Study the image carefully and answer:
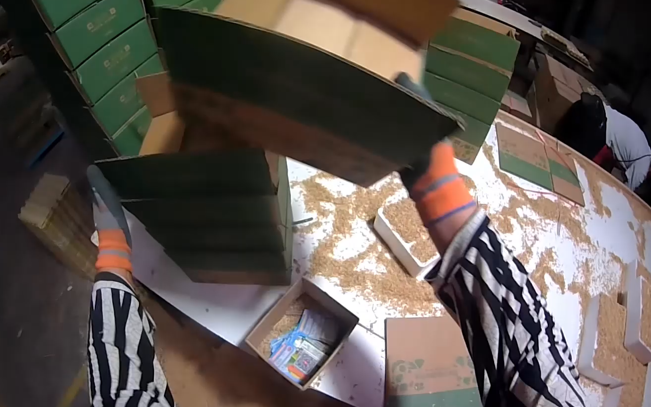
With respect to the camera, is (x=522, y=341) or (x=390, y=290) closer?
(x=522, y=341)

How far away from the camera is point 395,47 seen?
1.076 feet

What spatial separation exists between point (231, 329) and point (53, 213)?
1234mm

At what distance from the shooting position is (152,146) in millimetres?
448

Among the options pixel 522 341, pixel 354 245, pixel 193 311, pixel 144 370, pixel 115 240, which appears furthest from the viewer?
pixel 354 245

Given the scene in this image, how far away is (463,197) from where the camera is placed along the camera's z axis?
0.292m

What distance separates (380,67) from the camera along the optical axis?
1.023ft

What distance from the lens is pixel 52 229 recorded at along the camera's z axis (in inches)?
43.44

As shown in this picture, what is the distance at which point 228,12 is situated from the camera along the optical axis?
0.841ft

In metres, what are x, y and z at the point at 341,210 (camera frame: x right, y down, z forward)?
(0.045, 0.018, 0.849)

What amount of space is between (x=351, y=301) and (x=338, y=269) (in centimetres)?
8.7

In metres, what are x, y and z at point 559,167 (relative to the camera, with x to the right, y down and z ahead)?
(1.041, -0.178, 1.056)

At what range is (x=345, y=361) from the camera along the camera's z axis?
2.001 ft

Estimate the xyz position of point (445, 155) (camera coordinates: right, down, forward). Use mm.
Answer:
(125, -50, 299)

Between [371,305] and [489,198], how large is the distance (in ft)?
1.820

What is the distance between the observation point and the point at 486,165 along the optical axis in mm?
999

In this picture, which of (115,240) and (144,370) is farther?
(115,240)

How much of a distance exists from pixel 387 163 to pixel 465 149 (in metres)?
0.797

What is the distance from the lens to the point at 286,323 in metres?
0.623

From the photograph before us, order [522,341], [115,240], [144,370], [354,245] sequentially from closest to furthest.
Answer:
[522,341]
[144,370]
[115,240]
[354,245]

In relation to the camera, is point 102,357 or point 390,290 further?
point 390,290

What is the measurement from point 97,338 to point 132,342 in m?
0.045

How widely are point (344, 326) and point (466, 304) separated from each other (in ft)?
1.089
